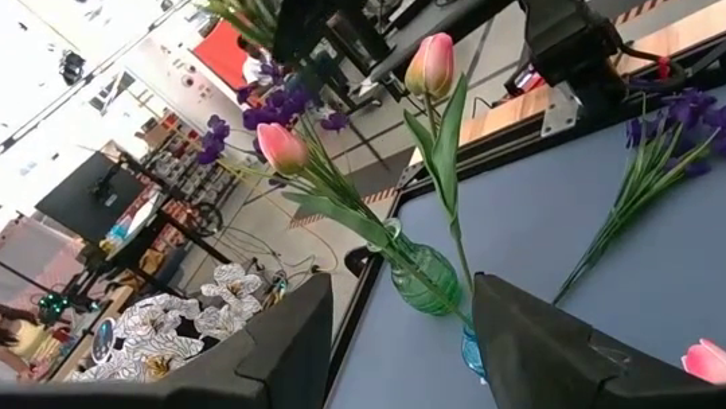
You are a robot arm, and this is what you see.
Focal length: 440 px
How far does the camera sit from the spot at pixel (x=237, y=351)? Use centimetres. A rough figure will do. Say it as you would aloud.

seven centimetres

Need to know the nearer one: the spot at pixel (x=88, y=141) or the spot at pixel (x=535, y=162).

the spot at pixel (x=535, y=162)

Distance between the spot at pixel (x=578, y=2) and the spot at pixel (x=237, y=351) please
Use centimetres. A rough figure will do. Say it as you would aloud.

fifty-six centimetres

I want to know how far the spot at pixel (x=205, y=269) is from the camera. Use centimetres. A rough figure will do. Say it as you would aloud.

three hundred ninety-six centimetres

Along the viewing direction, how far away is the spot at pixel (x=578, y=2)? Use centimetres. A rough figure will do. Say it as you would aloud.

fifty centimetres

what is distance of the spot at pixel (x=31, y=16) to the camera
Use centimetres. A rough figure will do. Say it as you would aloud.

four hundred thirty-eight centimetres

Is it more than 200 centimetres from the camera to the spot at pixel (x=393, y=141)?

yes

